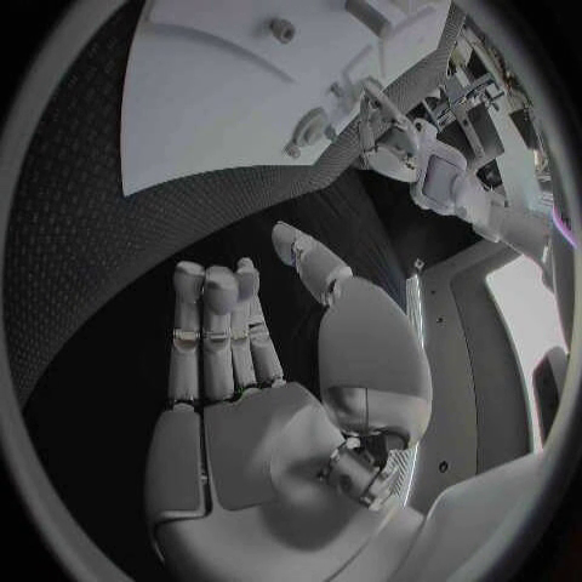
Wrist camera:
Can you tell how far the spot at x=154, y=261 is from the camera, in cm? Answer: Somewhere near 20.0 cm.
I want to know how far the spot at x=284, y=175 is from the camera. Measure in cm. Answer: The camera is 32.2 cm from the spot at x=284, y=175.
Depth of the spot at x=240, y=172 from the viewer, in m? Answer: The depth is 0.210 m.
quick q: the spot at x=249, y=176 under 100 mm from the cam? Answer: no
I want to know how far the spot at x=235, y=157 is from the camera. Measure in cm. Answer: Around 17.2 cm.
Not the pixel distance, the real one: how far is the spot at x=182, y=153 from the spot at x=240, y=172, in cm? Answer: My estimate is 11.0 cm.
